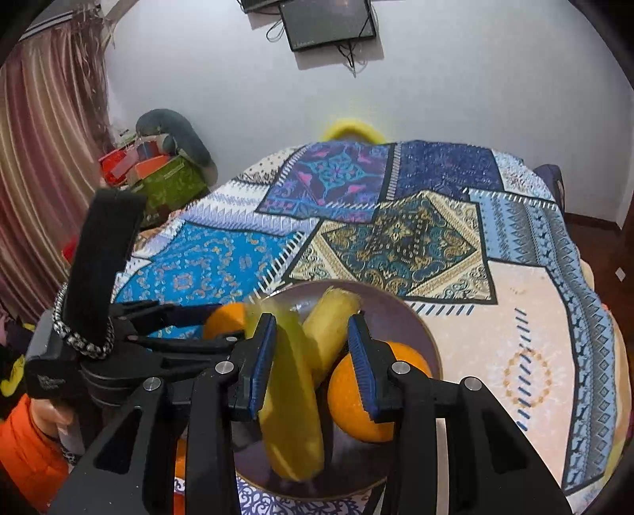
Prompt: Which sits further from the lens, pixel (262, 246) or pixel (302, 335)?
Response: pixel (262, 246)

Prompt: Figure out whether pixel (424, 278) or the patterned bedspread located at (515, 317) is nearer the camera.
Response: patterned bedspread located at (515, 317)

Prompt: Give the depth of pixel (167, 380) relative to the camera. In millimetres, please.
Response: 85

Prompt: Next: pixel (186, 390) or pixel (487, 214), which is closer to the camera?
Response: pixel (186, 390)

Prompt: What depth does the camera see pixel (292, 287) at in millimetres?
Response: 244

Prompt: Distance between pixel (186, 390) and the patterned bedspread located at (515, 317) please
In millimetres, please.
Response: 255

